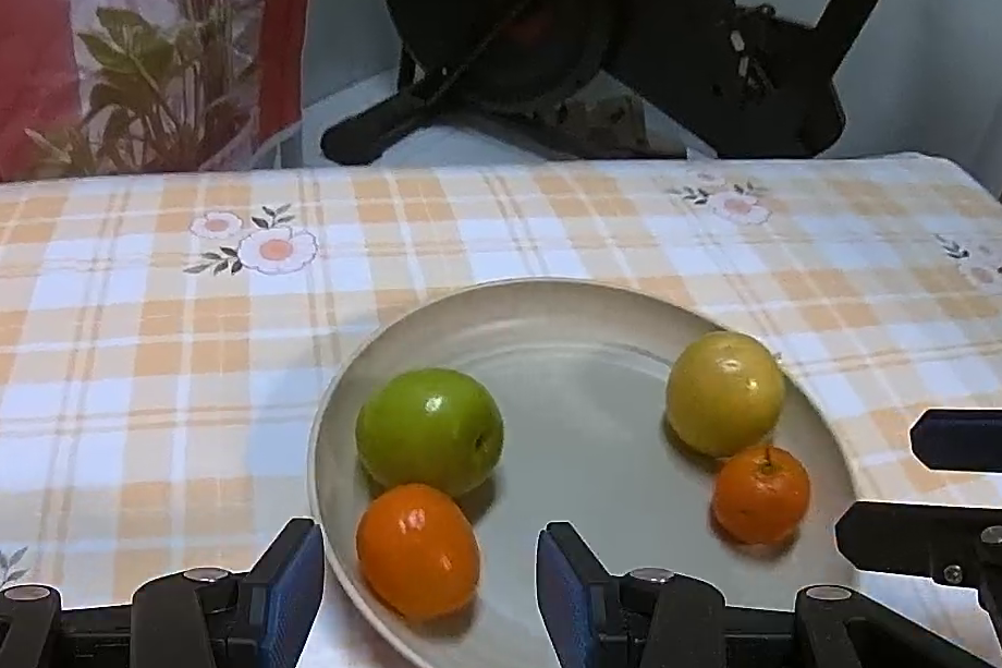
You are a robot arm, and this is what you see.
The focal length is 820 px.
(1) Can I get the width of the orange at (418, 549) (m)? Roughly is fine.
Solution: 0.04
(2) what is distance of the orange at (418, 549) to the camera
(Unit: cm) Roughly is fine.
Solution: 23
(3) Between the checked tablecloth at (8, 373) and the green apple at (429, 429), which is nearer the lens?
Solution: green apple
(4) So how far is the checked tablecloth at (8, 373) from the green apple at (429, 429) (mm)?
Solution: 188
